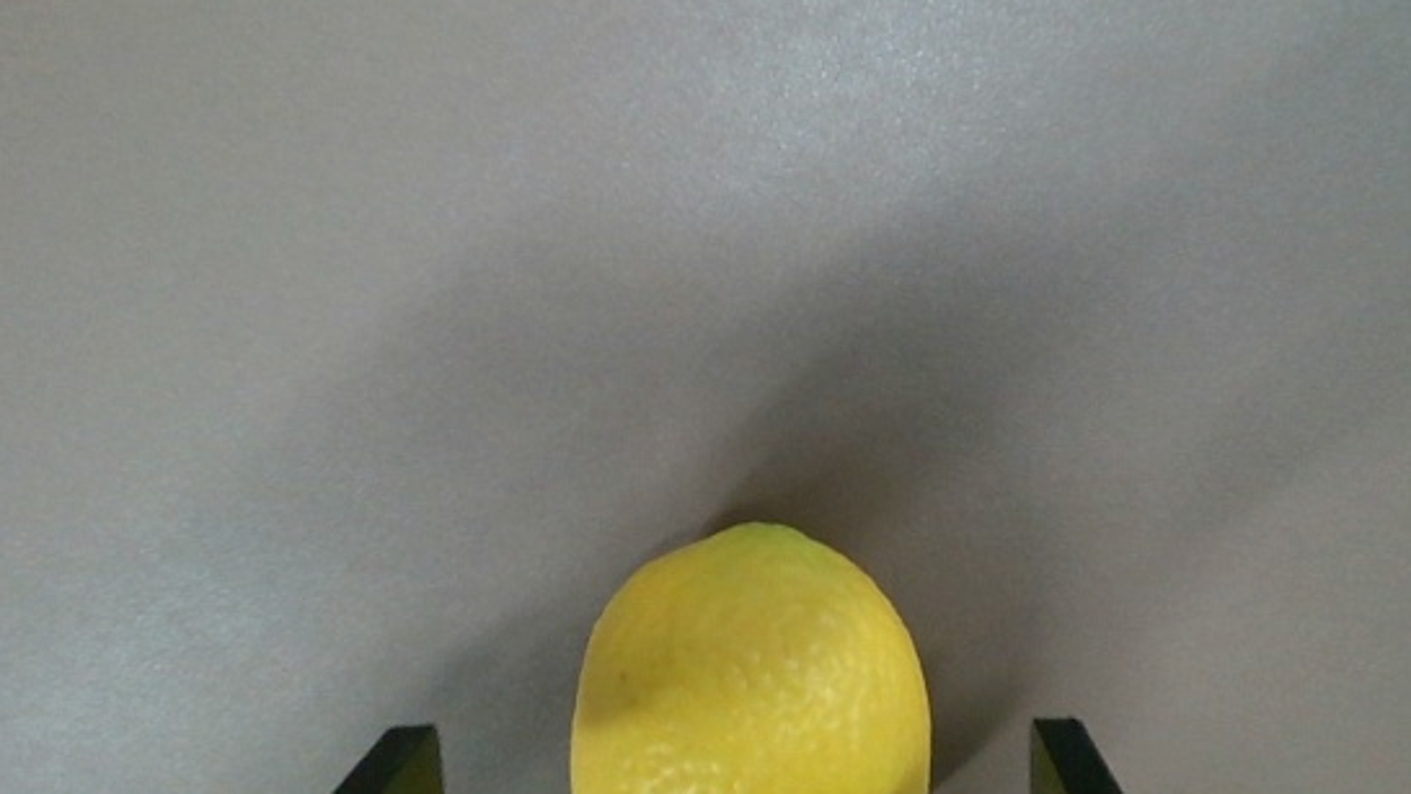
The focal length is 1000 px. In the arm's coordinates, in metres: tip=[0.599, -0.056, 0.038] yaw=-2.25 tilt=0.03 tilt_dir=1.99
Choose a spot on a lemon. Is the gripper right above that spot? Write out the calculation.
Lemon: at (748, 756)
Where the gripper would land: (738, 735)
Offset right in the image: about 0.002 m
Offset up in the image: about 0.003 m
Image right, in the arm's axes = (cos(yaw), sin(yaw)) = (cos(-2.25), sin(-2.25)) = (-0.628, -0.778)
Image up, in the arm's axes = (-sin(yaw), cos(yaw)) = (0.778, -0.628)
Move = offset right * image right + offset up * image up = 0.002 * (-0.628, -0.778) + 0.003 * (0.778, -0.628) = (0.001, -0.003) m
Target = tip + move = (0.599, -0.056) + (0.001, -0.003) = (0.600, -0.059) m
Length of the move = sqrt(0.001^2 + (-0.003)^2) = 0.003 m
Lined up (within 0.02 m)? 0.003 < 0.02, so yes
